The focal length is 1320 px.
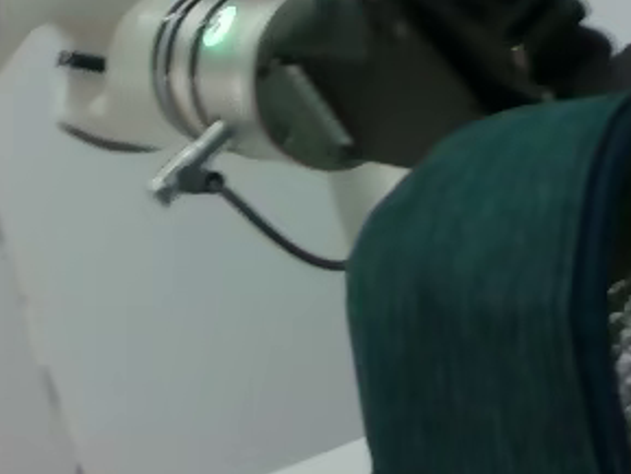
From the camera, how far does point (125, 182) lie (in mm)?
1447

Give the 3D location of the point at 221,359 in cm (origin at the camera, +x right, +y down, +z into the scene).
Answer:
(-10.6, 13.8, 148.6)

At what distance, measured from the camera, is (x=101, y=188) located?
1450mm

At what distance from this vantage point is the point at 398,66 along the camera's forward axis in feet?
1.285

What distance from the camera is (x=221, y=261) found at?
146.1 centimetres

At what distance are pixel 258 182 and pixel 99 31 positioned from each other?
910 millimetres

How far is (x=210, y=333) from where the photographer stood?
148.0cm

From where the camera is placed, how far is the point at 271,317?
1.473 metres

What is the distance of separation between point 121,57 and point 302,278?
3.153ft

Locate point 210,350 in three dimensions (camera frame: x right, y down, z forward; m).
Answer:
(-0.118, 0.128, 1.485)

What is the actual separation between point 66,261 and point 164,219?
0.121 metres

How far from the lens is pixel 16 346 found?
4.807ft

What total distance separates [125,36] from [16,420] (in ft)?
3.418

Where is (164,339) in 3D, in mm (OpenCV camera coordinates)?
(-170, 116, 1484)

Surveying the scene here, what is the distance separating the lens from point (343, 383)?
1491mm

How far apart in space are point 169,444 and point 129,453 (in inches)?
1.82

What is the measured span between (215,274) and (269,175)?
4.97 inches

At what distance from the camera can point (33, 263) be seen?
4.819 ft
